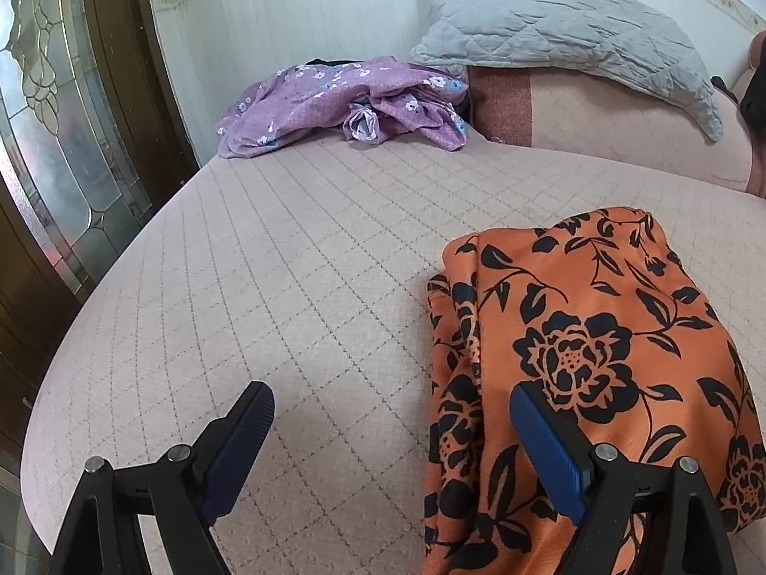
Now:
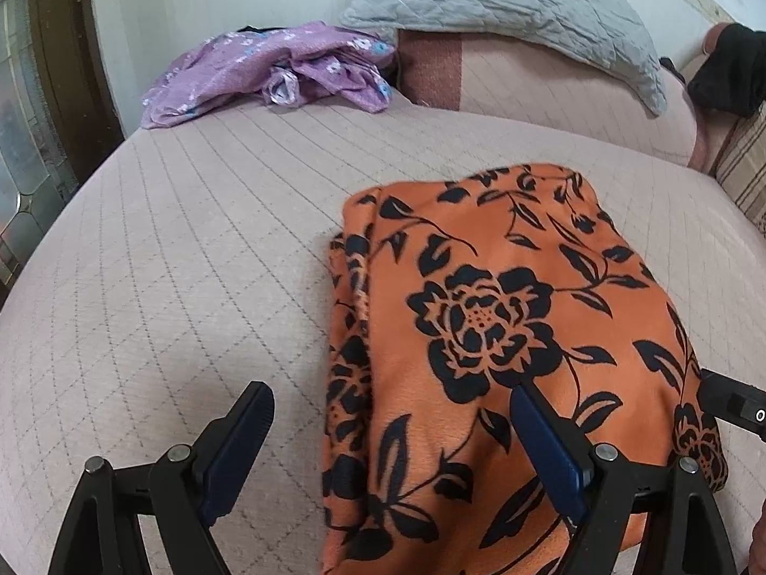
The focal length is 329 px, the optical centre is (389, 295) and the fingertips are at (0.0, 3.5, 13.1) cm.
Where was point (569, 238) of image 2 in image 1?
[643, 282]
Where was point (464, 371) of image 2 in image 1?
[558, 408]
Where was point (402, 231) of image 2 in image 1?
[505, 281]
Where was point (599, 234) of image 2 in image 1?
[669, 275]
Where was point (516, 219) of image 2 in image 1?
[599, 266]
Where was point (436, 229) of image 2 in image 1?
[533, 278]
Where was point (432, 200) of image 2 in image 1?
[526, 249]
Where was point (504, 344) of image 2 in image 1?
[590, 383]
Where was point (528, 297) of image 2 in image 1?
[611, 340]
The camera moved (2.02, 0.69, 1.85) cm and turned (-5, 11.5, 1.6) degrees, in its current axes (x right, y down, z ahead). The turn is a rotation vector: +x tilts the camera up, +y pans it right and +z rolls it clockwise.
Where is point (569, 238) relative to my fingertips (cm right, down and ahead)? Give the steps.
Same point in image 1: (643, 282)
Lens distortion: too large to triangulate
Depth ≈ 18.8 cm
Right of the camera ≈ 11.6 cm
Down from the camera ≈ -3.6 cm
Offset = (right, down, depth) − fingertips = (11.6, -3.6, 18.8) − (0.0, 3.5, 13.1) = (11.6, -7.1, 5.7) cm
Would the fingertips close on that exact spot? no
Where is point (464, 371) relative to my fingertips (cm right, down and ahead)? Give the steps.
Same point in image 1: (558, 408)
Lens distortion: too large to triangulate
Depth ≈ 12.8 cm
Right of the camera ≈ 3.0 cm
Down from the camera ≈ 3.1 cm
Offset = (right, down, depth) − fingertips = (3.0, 3.1, 12.8) − (0.0, 3.5, 13.1) = (3.0, -0.4, -0.3) cm
Would the fingertips close on that exact spot? maybe
